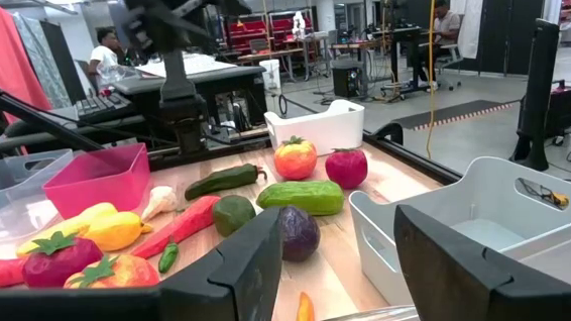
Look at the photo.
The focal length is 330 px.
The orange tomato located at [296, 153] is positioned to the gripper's left.
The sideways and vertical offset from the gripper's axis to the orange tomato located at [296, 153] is 3.4 cm left and 11.9 cm down.
